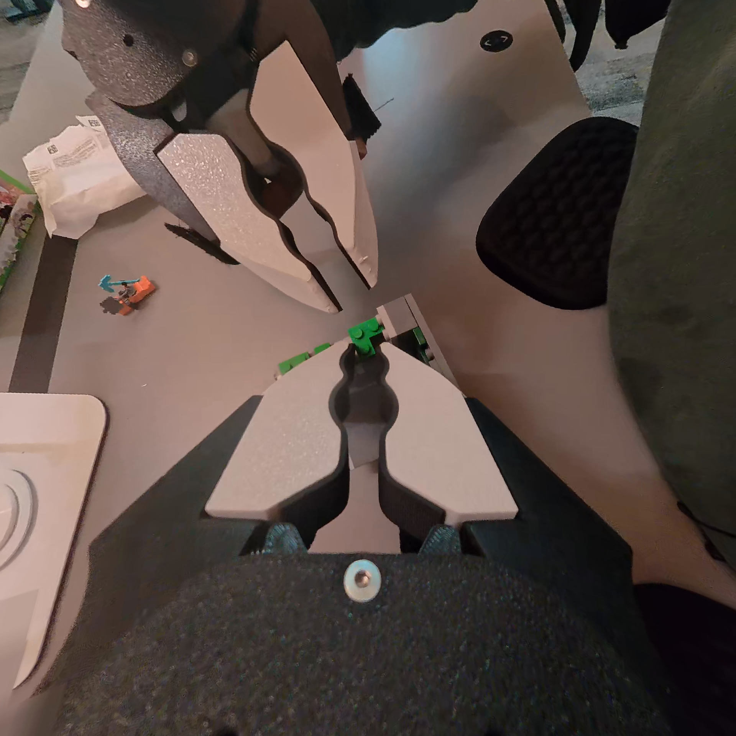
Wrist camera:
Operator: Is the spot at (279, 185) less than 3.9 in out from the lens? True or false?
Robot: False.
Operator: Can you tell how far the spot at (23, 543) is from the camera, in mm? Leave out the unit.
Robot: 261
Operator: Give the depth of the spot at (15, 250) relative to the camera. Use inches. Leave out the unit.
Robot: 14.3
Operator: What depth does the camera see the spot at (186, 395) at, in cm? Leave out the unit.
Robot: 28.4
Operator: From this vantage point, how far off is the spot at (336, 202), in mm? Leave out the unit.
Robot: 124
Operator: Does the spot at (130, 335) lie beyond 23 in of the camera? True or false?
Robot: False.
